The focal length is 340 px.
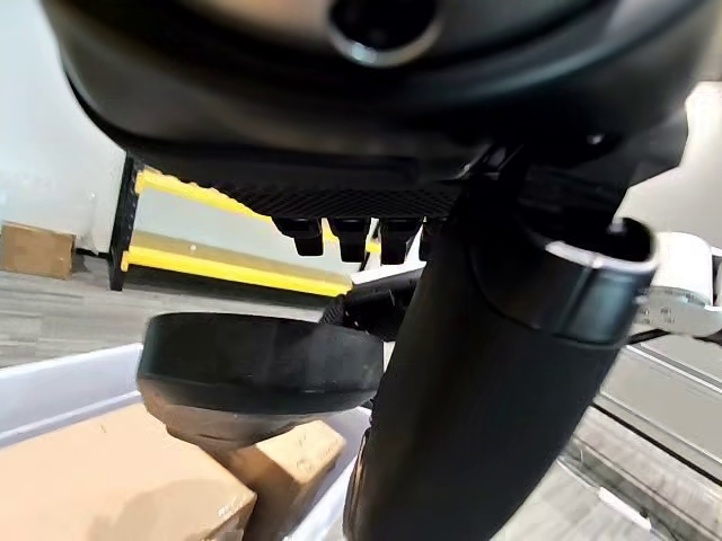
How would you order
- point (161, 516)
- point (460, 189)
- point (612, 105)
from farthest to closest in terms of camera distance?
point (161, 516)
point (460, 189)
point (612, 105)

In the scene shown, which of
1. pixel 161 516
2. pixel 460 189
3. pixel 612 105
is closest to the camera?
pixel 612 105

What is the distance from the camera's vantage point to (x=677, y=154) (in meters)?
0.060

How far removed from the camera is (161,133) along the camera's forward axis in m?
0.057

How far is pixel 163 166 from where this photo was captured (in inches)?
2.54

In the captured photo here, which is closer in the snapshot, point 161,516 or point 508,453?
point 508,453

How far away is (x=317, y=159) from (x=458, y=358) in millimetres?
50

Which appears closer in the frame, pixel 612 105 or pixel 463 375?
pixel 612 105

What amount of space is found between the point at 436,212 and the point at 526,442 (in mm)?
56

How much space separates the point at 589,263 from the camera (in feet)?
0.197

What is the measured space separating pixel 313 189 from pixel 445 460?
7.1 centimetres

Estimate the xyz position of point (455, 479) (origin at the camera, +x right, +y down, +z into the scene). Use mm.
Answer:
(20, 49, 86)

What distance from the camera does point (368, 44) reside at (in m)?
0.047

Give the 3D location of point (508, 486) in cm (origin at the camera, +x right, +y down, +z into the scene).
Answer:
(3.2, 5.0, 8.5)

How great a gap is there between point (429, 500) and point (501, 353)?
5.2 centimetres

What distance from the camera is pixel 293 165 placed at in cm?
6.0

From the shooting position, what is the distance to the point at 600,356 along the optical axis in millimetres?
68

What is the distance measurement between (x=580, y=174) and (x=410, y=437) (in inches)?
2.79

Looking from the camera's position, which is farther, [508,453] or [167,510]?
[167,510]

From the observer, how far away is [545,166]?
62 millimetres

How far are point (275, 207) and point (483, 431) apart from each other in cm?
7.2

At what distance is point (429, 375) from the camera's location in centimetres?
8.1

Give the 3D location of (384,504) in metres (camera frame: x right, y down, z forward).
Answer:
(0.002, 0.066, 0.102)
